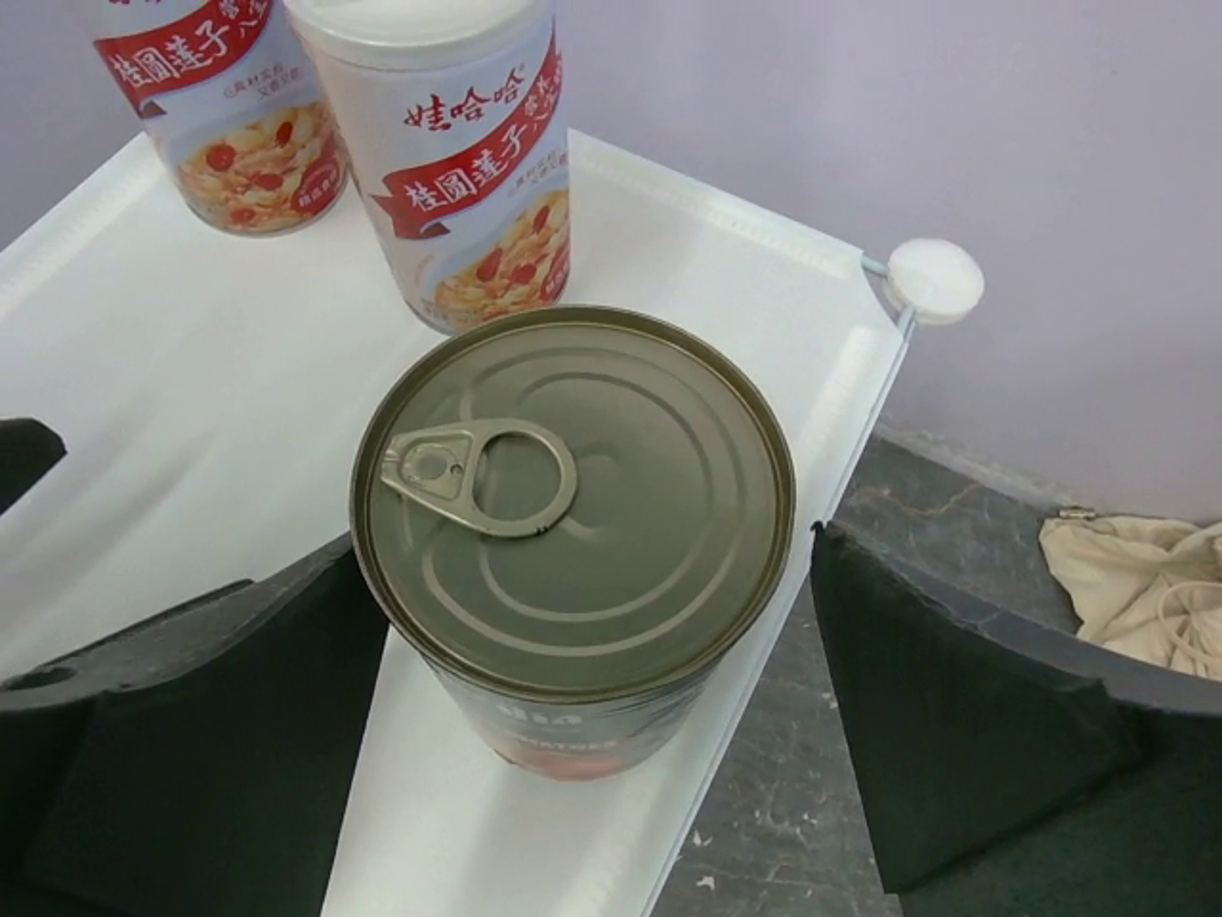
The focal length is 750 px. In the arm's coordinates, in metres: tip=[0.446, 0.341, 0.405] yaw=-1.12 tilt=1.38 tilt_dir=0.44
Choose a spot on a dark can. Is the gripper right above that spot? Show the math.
Dark can: pixel (573, 507)
Going straight down, the gripper lands at: (601, 545)
Error right in the image ≈ -0.005 m
Error up in the image ≈ -0.004 m
Image right, in the arm's axes = (cos(yaw), sin(yaw)) = (cos(-1.12), sin(-1.12)) = (0.436, -0.900)
Image up, in the arm's axes = (-sin(yaw), cos(yaw)) = (0.900, 0.436)
Move = error right * image right + error up * image up = -0.005 * (0.436, -0.900) + (-0.004) * (0.900, 0.436) = (-0.006, 0.003) m
Goal = tip + move = (0.446, 0.341) + (-0.006, 0.003) = (0.440, 0.344) m
Length of the move = sqrt((-0.006)^2 + 0.003^2) = 0.007 m
Lined up (within 0.02 m)? 0.007 < 0.02, so yes
